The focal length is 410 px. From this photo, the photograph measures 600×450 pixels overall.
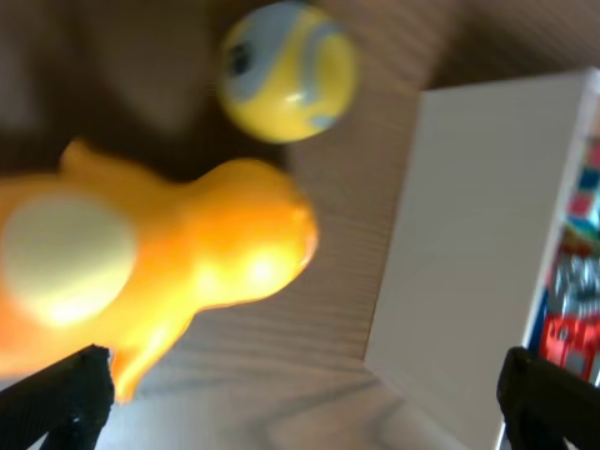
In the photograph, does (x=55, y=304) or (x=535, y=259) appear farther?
(x=535, y=259)

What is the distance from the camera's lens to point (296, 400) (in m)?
0.259

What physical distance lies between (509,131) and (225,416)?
0.220 m

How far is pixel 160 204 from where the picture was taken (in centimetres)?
15.6

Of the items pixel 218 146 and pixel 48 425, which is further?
pixel 218 146

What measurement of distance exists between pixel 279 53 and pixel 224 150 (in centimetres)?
6.7

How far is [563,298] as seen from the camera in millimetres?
272

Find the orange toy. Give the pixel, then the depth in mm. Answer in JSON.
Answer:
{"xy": [148, 268], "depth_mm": 141}

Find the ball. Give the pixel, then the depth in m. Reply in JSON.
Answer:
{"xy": [286, 70], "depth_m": 0.157}

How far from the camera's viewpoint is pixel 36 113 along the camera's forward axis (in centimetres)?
16.9

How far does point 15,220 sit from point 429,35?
0.242 m

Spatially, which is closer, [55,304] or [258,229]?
[55,304]

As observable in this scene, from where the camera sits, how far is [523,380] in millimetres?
88

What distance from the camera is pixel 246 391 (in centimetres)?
24.1

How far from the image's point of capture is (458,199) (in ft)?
0.726

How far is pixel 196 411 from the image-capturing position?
22.9 centimetres

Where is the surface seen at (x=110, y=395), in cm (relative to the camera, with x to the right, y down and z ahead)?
(-4.6, 4.1, 9.7)

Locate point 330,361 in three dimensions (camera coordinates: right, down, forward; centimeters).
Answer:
(2.0, 9.0, 26.5)

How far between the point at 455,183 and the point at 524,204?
4.3 cm
